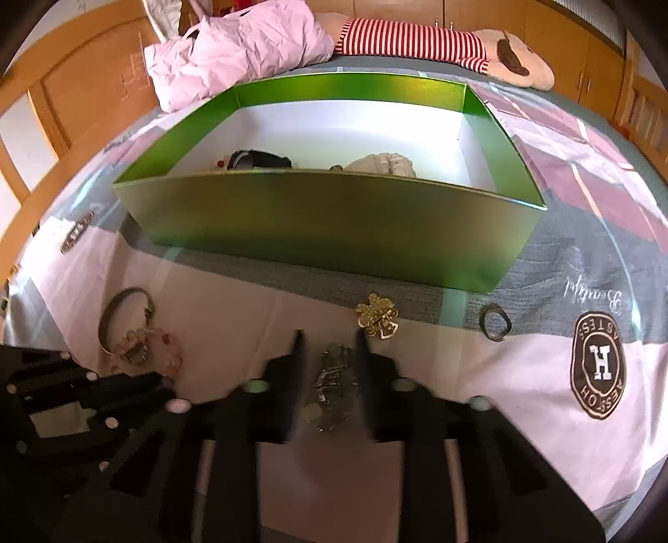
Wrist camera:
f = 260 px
[INFO] the black watch @ [261, 158] or the silver brooch @ [332, 385] in front: silver brooch
[INFO] the gold brooch @ [377, 320] camera range (centimeters): 12.7
[INFO] farther item, the green box @ [334, 222] vs pixel [332, 173]: green box @ [334, 222]
[INFO] closer one (pixel [206, 304], pixel [527, 343]): pixel [527, 343]
[INFO] line length the black watch @ [261, 158] to the silver brooch @ [332, 385] (centimeters): 20.0
[INFO] pixel [228, 378] distance to camera (centimeters): 12.4
[INFO] pixel [401, 309] depth (from camera) (centimeters): 13.8
[INFO] camera-to-pixel [253, 176] distance (centimeters): 10.7
